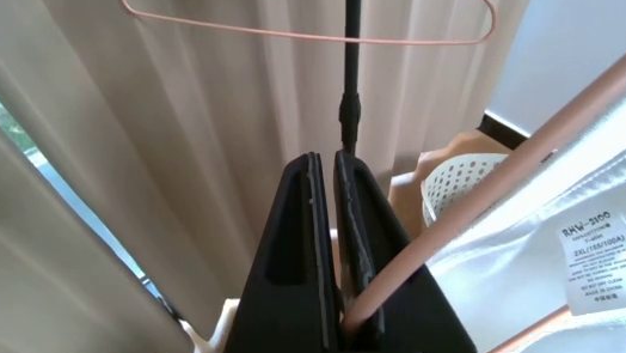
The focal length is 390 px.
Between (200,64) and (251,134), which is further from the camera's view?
(251,134)

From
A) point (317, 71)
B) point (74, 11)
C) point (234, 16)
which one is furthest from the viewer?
point (317, 71)

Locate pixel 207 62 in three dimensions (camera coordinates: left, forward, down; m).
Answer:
(0.171, 0.622, -0.183)

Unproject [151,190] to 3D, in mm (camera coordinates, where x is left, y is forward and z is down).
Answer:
(306, 719, 27)

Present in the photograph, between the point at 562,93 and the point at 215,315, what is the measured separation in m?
1.20

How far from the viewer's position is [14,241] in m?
0.58

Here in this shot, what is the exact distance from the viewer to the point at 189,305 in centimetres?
99.0

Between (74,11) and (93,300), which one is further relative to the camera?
(93,300)

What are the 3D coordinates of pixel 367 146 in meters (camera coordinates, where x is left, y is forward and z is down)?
(-0.147, 1.076, -0.082)

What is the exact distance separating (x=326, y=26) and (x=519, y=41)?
0.73 m

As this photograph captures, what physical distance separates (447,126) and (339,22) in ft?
2.25

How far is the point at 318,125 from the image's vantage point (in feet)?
2.89

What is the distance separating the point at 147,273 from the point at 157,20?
1.687ft

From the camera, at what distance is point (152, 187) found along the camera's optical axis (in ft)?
2.36

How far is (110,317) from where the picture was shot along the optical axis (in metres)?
0.85

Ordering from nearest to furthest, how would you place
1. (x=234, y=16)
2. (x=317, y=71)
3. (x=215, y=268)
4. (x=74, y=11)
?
(x=74, y=11), (x=234, y=16), (x=317, y=71), (x=215, y=268)

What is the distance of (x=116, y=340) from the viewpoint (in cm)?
91.2

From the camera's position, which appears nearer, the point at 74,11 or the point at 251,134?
the point at 74,11

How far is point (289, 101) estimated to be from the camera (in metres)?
0.79

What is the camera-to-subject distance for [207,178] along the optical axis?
785 millimetres

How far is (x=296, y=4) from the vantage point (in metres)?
0.66

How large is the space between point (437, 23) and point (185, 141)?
2.045ft

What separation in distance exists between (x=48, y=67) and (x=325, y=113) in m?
0.54
